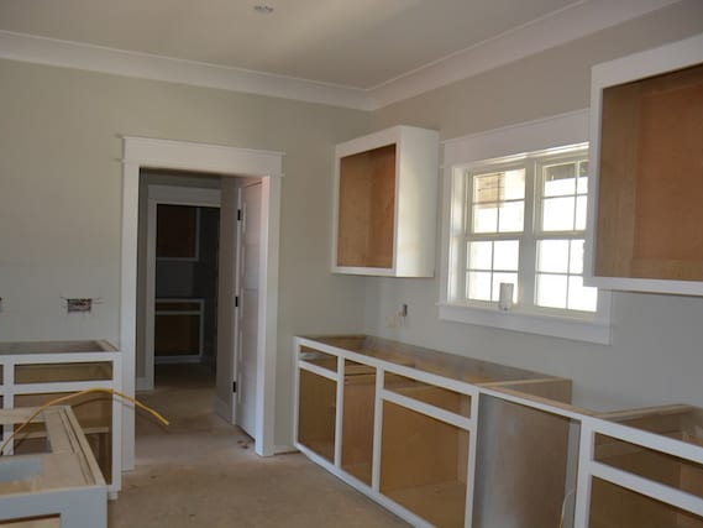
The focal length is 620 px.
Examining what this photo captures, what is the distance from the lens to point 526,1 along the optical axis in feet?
10.1

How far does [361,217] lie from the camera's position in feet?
15.5

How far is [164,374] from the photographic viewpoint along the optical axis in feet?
25.2

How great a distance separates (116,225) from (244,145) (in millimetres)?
1077

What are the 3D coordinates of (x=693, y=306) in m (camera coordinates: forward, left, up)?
(2.66, -1.46, -0.18)

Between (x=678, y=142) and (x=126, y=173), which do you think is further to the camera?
(x=126, y=173)

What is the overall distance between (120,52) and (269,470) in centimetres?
302

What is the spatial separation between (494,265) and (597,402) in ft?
3.61

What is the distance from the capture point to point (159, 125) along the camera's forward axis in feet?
14.1

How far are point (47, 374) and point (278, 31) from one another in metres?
2.38

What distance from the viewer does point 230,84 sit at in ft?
14.8

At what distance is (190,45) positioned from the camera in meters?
3.91

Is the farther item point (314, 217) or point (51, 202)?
point (314, 217)

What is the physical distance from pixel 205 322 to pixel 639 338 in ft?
21.8

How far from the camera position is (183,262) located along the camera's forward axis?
8986 millimetres

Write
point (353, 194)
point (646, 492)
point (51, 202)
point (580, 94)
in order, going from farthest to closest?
point (353, 194) > point (51, 202) > point (580, 94) > point (646, 492)

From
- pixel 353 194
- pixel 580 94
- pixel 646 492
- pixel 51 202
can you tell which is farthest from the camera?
pixel 353 194

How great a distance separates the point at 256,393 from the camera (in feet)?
16.1

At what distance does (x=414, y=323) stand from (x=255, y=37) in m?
2.18

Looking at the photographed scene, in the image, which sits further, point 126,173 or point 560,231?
point 126,173

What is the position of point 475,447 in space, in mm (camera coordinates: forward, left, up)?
(2941, -582, -862)

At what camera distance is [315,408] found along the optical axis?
4482mm

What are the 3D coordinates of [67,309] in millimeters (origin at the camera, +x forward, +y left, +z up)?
(4062, 1860, -299)
